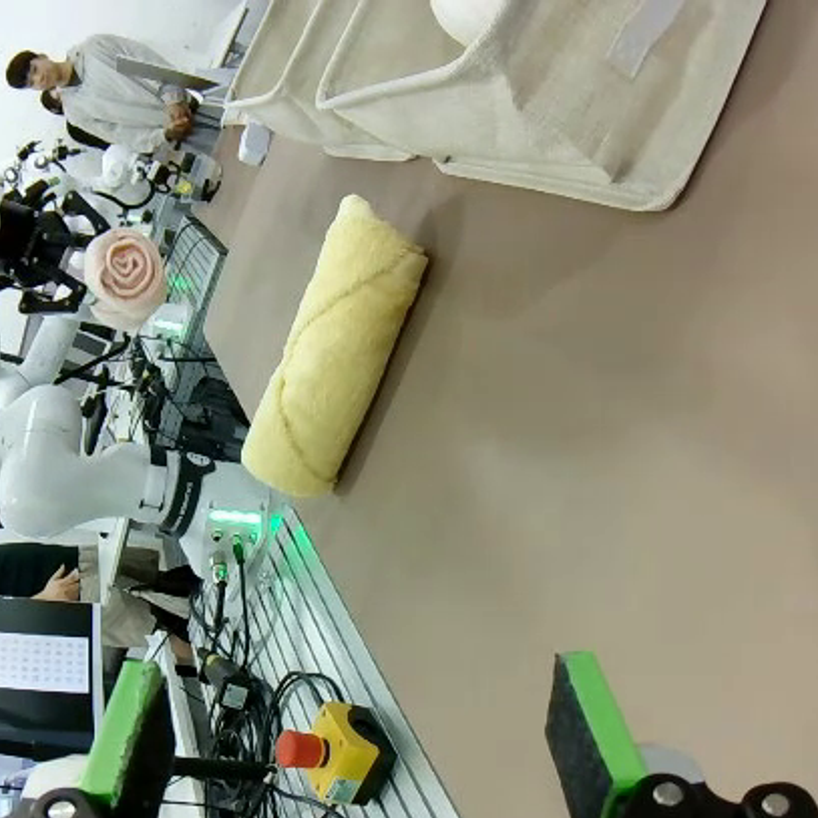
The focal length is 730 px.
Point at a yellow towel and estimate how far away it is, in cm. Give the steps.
Location: (320, 390)
Edge pixels: (282, 489), (387, 224)
Apparent size = √((387 - 282)² + (489 - 224)²) = 285 px
Physical size ≈ 21.6 cm
Distance from the camera = focal length · physical size / apparent size = 730 · 21.6 / 285 = 55.3 cm
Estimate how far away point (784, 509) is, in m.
0.244
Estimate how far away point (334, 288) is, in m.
0.510
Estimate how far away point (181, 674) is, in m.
1.268
